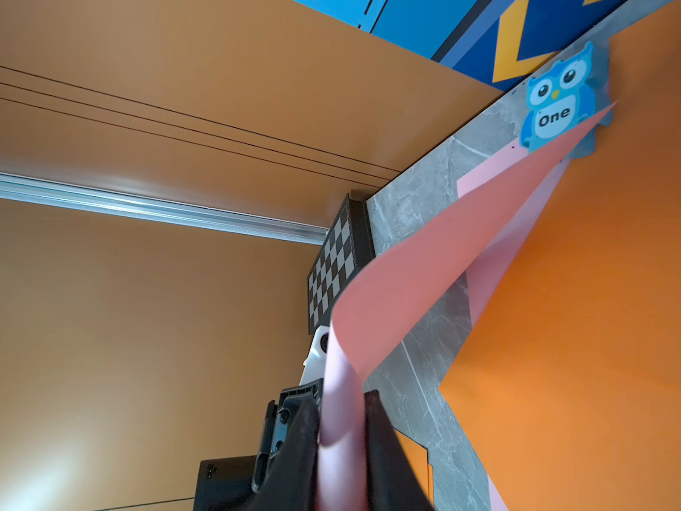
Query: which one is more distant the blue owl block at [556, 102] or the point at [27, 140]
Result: The point at [27, 140] is deeper.
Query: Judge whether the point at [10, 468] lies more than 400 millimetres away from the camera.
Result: Yes.
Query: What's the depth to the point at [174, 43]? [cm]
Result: Its depth is about 27.8 centimetres.
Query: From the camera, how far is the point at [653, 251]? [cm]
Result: The camera is 16.6 centimetres from the point at [653, 251].
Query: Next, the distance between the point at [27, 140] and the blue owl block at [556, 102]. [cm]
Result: It comes to 73.9 centimetres.
